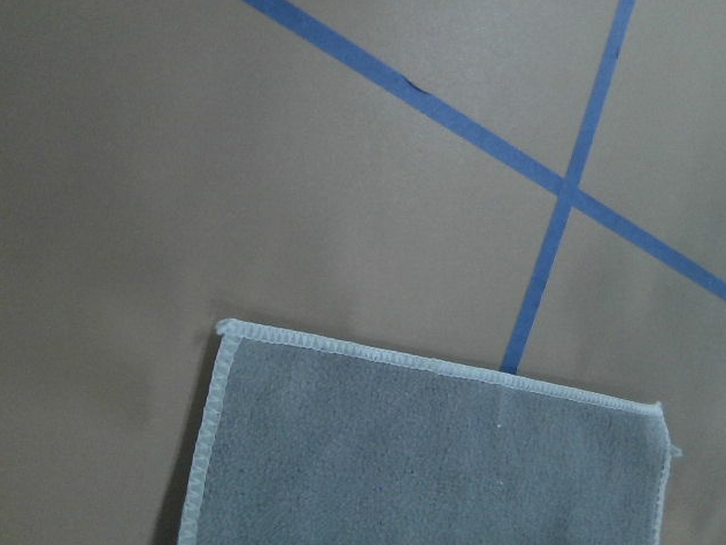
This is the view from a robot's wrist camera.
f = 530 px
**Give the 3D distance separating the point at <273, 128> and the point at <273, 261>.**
5.3 cm.

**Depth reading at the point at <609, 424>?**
28.1 cm.

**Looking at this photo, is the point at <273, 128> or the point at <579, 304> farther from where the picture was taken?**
The point at <579, 304>.

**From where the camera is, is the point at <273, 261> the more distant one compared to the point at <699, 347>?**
No.

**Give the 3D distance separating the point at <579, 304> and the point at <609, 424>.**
6.7 cm.

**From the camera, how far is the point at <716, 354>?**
31.6 cm.

